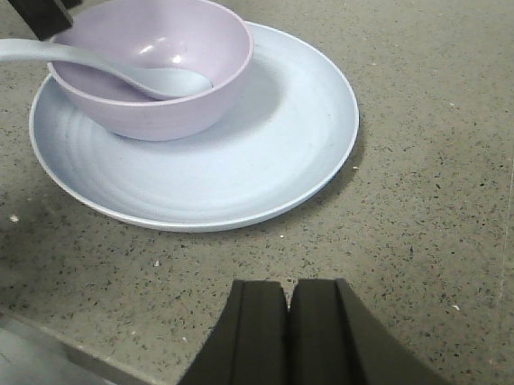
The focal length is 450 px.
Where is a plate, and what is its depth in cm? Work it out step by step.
Pixel: (233, 176)
Endpoints: (51, 177), (354, 96)
Apparent size = sqrt((354 - 51)^2 + (177 - 96)^2) = 314 px
True size: about 20.8 cm
Depth = focal length * true size / apparent size = 450 * 20.8 / 314 = 29.8 cm
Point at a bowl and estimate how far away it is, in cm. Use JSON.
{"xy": [157, 30], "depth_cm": 35.3}
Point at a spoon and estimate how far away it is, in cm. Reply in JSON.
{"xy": [163, 84], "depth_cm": 34.8}
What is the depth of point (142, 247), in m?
0.266
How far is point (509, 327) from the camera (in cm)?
25.5
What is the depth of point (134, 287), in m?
0.249
